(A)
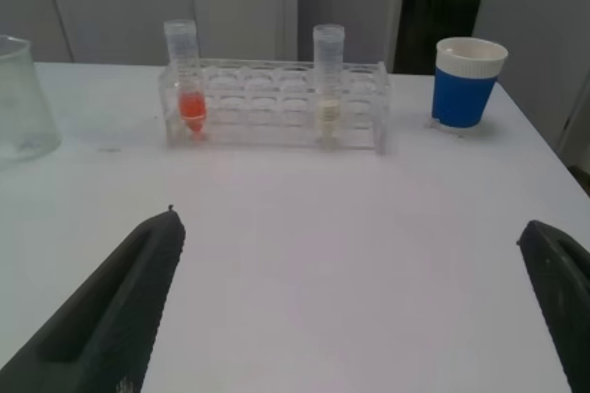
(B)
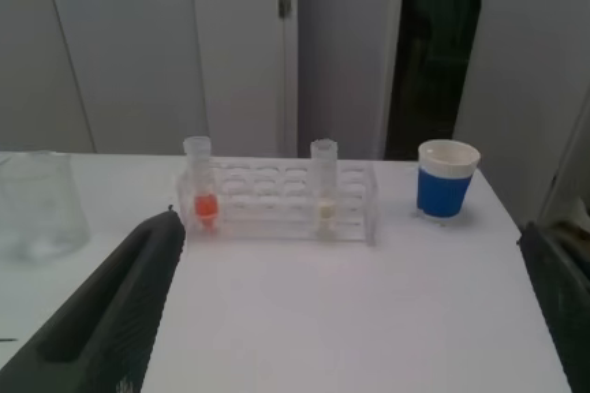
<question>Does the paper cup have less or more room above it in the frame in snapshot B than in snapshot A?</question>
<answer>more</answer>
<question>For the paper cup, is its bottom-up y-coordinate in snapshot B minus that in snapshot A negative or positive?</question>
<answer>negative</answer>
